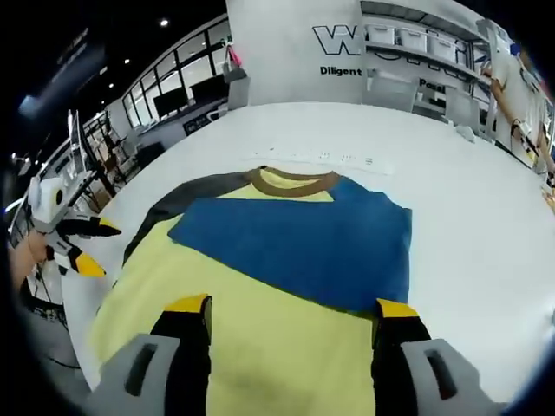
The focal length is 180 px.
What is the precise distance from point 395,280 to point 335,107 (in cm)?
71.5

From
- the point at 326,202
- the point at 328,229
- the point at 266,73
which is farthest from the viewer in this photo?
the point at 266,73

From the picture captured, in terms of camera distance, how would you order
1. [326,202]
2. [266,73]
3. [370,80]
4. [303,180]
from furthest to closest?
[266,73], [370,80], [303,180], [326,202]

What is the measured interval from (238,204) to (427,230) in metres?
0.253

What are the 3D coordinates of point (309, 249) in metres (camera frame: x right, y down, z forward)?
(0.022, 0.032, 0.181)

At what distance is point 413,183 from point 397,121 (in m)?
0.398

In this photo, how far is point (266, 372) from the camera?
0.346ft

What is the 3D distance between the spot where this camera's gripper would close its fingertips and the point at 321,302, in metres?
0.029

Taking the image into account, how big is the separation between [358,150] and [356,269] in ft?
0.882

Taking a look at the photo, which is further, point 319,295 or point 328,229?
point 328,229

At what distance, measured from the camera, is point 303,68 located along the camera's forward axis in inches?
70.16

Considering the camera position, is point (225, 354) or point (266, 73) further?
point (266, 73)

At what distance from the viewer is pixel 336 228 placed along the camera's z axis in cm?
19.5

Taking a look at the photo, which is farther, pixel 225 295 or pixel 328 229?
pixel 328 229

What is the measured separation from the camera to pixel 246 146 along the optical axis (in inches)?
16.54

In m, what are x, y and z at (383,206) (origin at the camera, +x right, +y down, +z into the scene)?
(0.119, -0.013, 0.206)

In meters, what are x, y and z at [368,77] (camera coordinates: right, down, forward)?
(0.757, -1.318, 1.225)

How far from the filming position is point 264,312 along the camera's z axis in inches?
5.68

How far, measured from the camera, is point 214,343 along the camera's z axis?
124mm

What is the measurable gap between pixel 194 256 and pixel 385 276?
0.207 meters

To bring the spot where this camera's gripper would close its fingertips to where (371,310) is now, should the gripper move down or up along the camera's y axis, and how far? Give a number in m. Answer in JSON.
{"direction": "down", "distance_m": 0.023}

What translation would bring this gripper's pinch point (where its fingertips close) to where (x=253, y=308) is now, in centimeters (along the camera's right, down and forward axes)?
(-4.2, 2.7, 2.0)

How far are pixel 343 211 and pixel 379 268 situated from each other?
0.084 meters

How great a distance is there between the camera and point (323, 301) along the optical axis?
0.468ft

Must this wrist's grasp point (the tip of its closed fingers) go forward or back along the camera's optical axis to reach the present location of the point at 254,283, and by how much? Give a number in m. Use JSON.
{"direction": "forward", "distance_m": 0.038}

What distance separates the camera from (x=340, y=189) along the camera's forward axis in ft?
0.787

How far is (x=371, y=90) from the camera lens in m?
1.249
